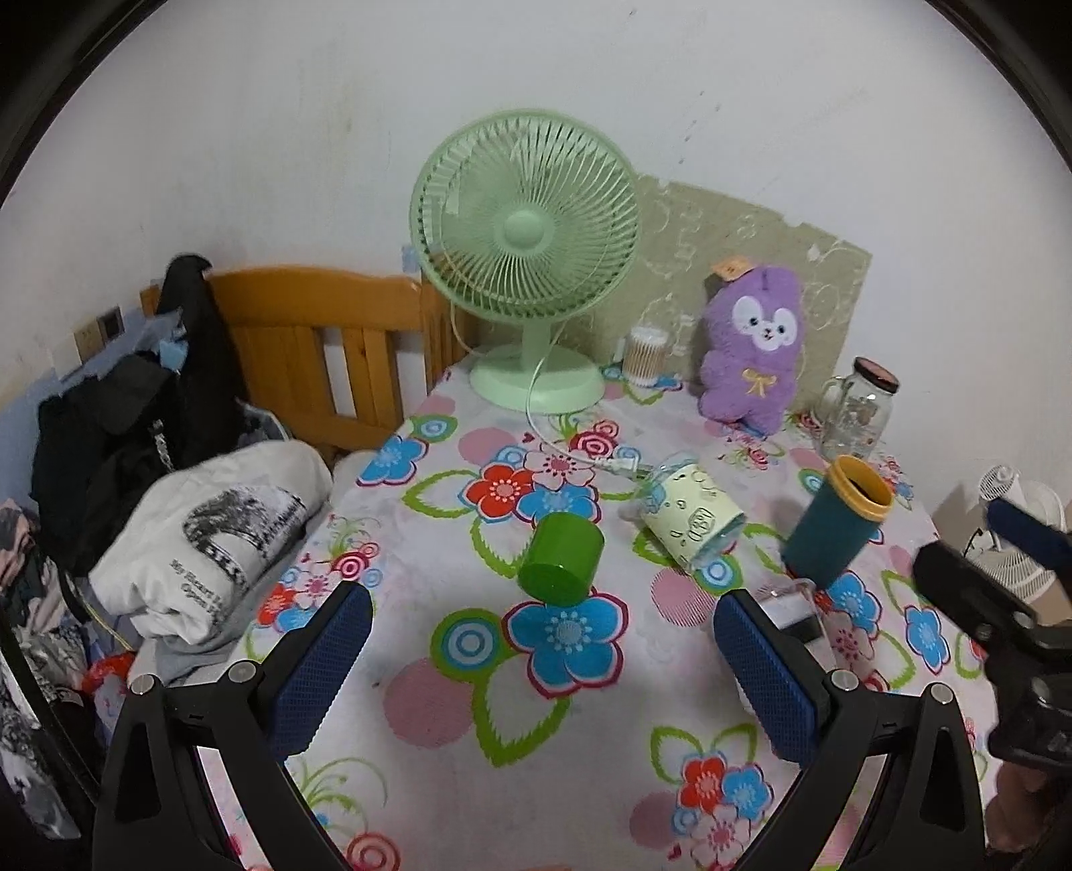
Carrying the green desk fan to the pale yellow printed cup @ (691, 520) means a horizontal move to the right in the frame.
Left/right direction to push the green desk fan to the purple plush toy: right.
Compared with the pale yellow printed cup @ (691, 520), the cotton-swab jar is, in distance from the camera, farther.
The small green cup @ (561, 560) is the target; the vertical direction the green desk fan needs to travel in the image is down.
